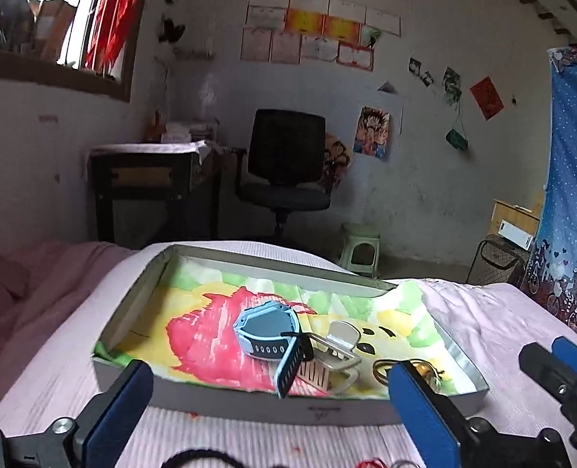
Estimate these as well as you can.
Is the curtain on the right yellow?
No, the curtain on the right is blue.

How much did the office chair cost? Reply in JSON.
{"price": null, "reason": "can't tell from the photo"}

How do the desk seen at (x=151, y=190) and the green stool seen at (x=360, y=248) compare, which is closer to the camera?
Looks like the desk.

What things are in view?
Tray, tape-like blue roll, bands, chair, table, stool, curtain, wall papers

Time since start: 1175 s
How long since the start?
It has been 1175 s since the start.

